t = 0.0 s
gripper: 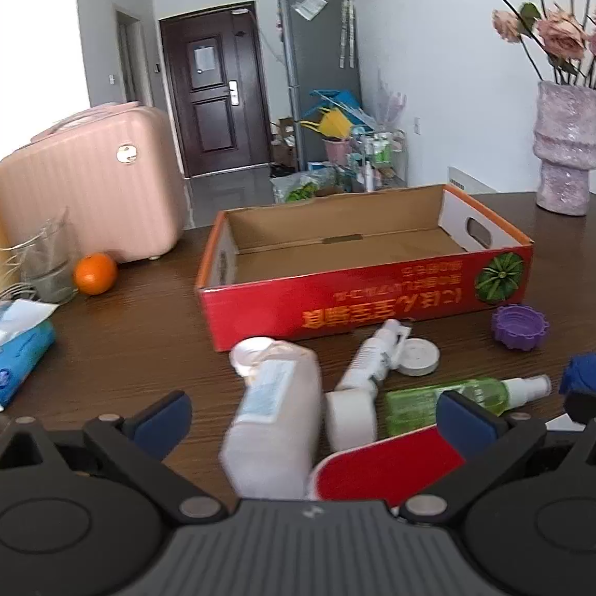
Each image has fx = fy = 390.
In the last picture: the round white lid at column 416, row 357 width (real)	1.3 in
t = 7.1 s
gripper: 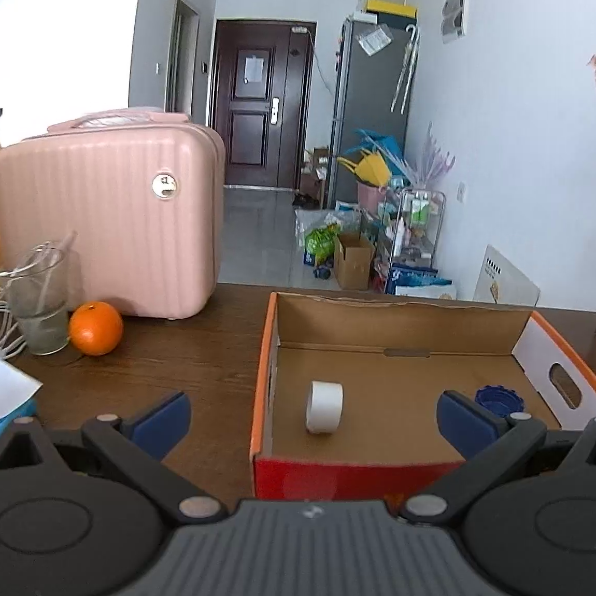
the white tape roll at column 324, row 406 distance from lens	12.2 in
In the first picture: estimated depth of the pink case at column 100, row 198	19.4 in
